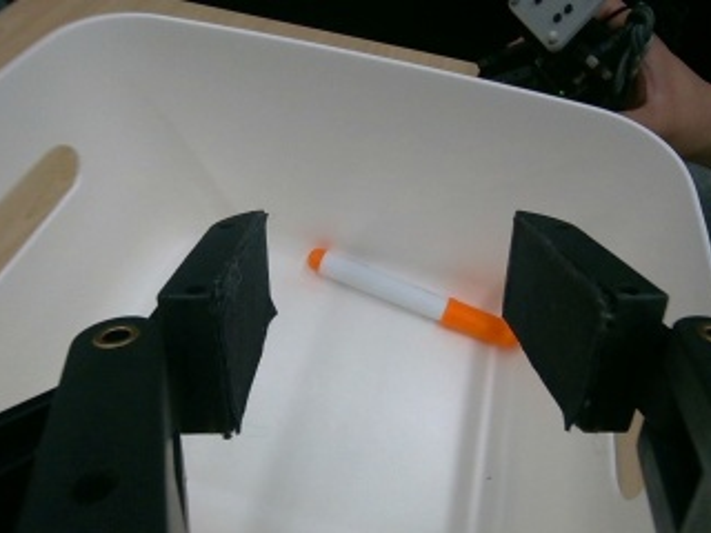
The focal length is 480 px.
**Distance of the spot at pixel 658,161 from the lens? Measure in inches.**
6.9 inches.

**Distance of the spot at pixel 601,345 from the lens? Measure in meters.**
0.076 meters.

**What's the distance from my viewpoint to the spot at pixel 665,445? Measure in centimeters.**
7.1 centimeters.

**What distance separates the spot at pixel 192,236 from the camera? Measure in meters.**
0.300 meters.

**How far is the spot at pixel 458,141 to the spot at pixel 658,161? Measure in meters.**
0.079 meters.

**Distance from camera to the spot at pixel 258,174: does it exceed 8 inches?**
Yes.

